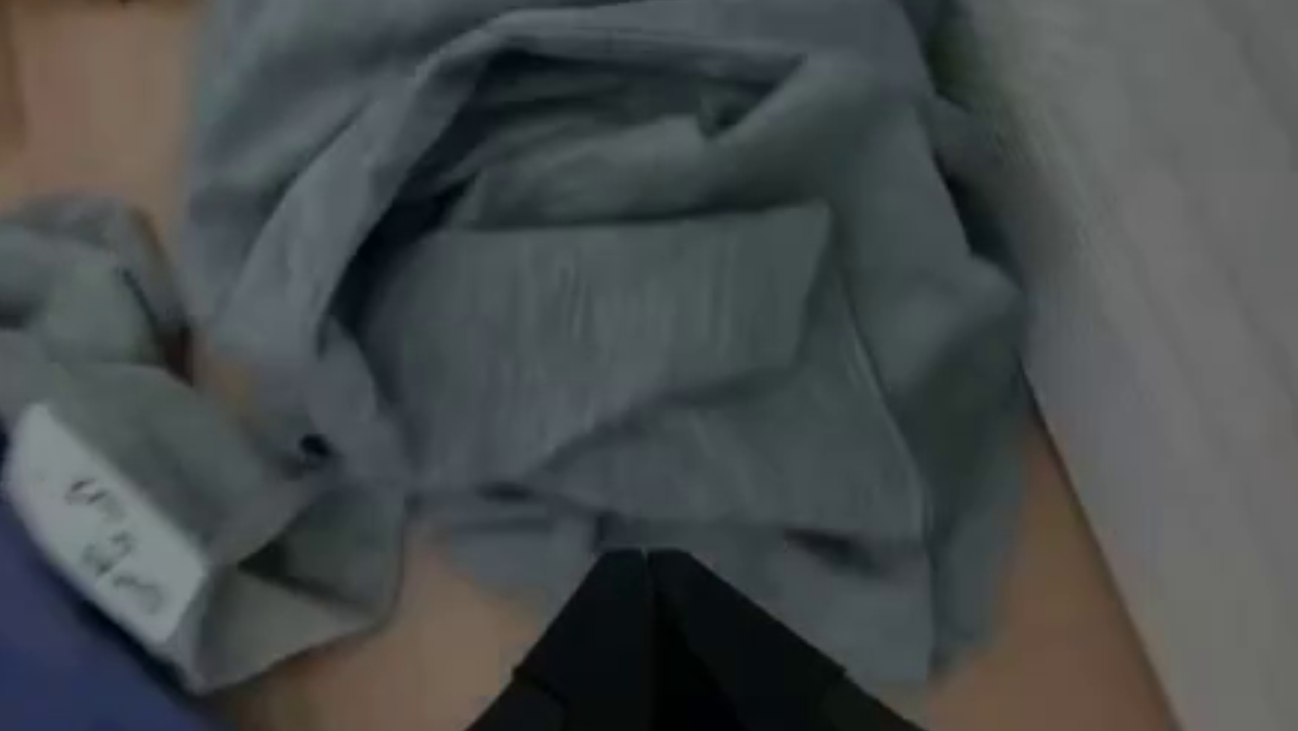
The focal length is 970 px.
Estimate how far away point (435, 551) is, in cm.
25.7
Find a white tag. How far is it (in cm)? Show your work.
Pixel: (108, 539)
Opposite edges: (9, 446), (185, 610)
Span in the image = √((185 - 9)² + (610 - 446)²) = 241 px
Actual span ≈ 5.1 cm
Distance = focal length · actual span / span in the image = 970 · 5.1 / 241 = 20.5 cm
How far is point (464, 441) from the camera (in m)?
0.182
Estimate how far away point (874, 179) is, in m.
0.190
